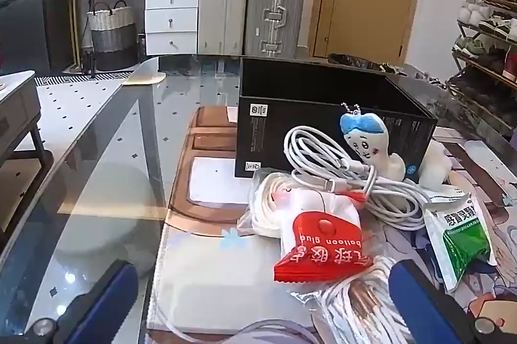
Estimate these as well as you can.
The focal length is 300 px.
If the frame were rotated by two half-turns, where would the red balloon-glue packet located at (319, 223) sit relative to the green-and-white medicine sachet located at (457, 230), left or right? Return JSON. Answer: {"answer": "left"}
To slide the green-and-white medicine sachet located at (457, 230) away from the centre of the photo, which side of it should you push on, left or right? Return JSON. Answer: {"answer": "left"}
